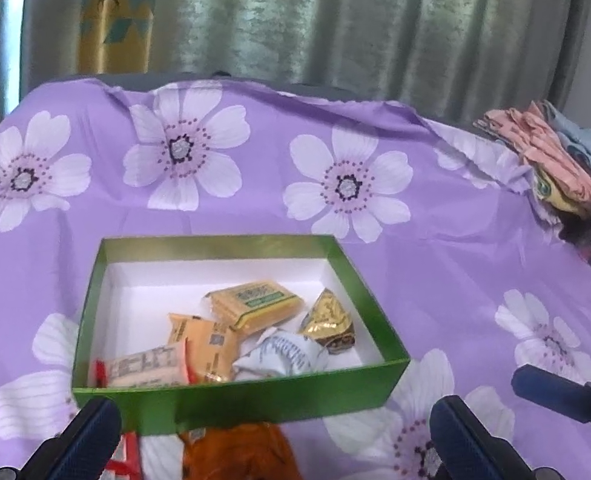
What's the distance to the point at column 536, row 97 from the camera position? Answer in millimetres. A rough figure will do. about 1152 mm
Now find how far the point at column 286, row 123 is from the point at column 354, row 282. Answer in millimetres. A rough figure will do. about 350 mm
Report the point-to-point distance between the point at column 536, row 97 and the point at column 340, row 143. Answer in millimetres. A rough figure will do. about 1064 mm
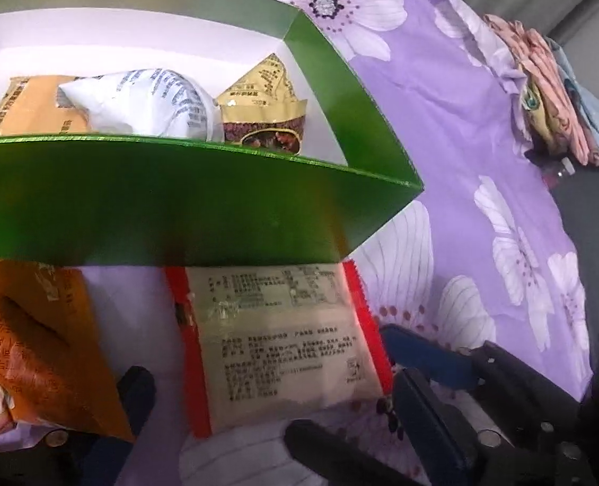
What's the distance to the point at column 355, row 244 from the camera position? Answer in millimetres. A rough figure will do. about 156 mm
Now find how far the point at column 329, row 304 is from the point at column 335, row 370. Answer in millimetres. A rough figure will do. about 30 mm
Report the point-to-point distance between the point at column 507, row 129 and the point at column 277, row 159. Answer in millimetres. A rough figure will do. about 679 mm
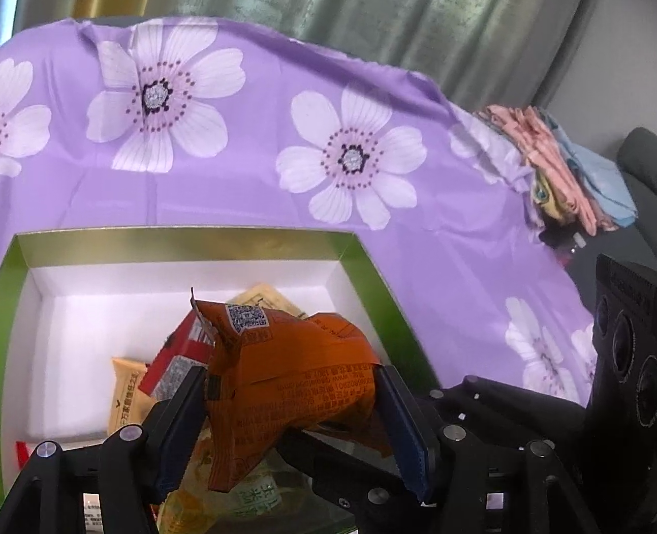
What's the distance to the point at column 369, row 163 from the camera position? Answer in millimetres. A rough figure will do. about 466 mm
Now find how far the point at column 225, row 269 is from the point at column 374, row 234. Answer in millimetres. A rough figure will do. about 223 mm
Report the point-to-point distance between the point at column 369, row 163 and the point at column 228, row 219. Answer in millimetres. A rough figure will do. about 246 mm
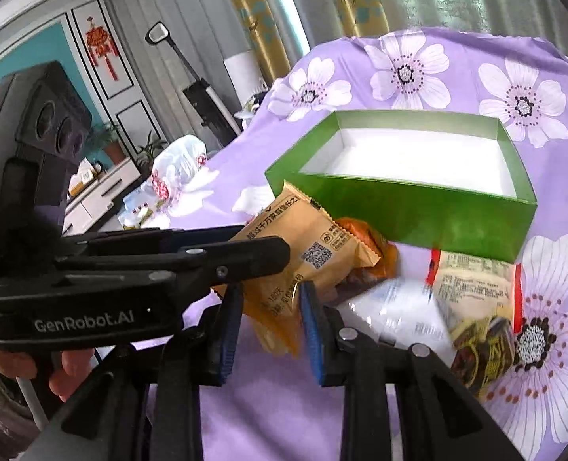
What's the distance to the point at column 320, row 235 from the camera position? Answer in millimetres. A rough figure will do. about 132 mm
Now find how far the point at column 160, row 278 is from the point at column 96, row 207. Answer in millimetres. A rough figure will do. about 2152 mm
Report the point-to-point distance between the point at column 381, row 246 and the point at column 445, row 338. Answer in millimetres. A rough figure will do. about 97 mm
